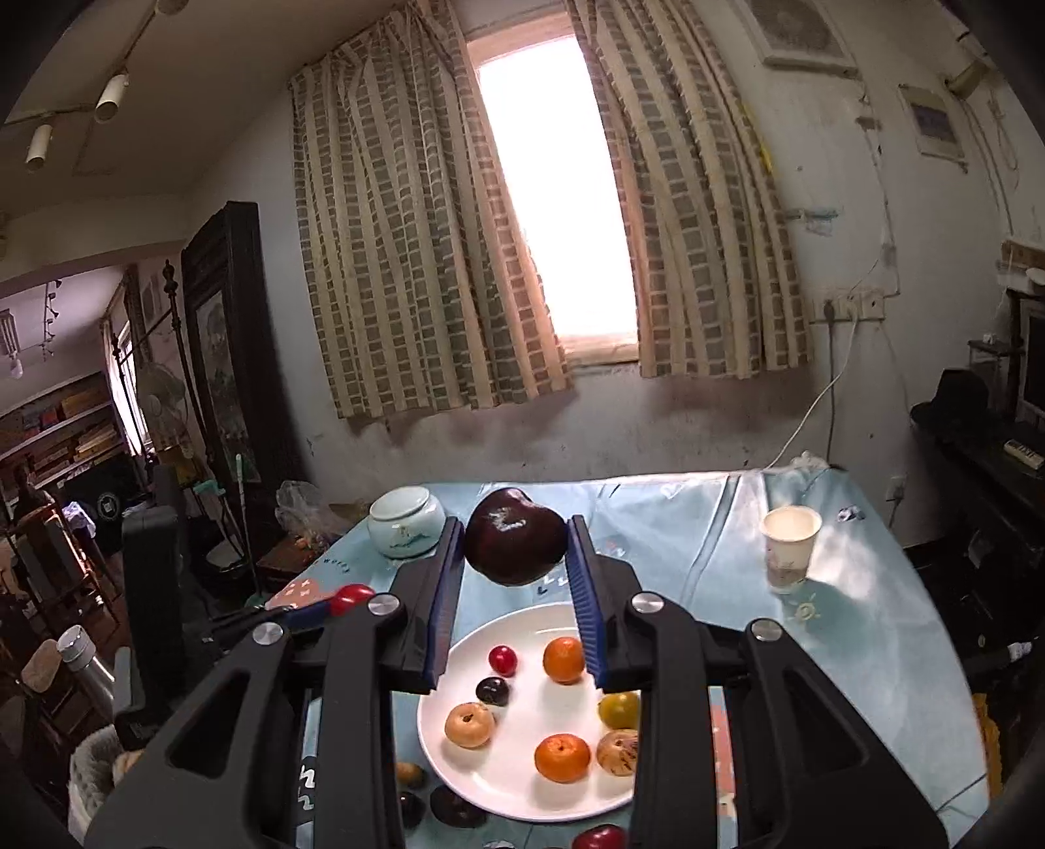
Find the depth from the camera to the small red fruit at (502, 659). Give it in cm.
36cm
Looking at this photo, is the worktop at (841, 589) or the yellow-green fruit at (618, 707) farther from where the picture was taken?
the worktop
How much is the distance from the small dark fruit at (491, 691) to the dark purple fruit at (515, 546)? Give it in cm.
30cm
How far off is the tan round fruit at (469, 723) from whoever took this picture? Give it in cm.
28cm
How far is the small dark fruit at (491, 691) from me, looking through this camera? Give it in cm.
32cm
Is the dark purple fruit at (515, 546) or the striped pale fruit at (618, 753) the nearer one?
the dark purple fruit
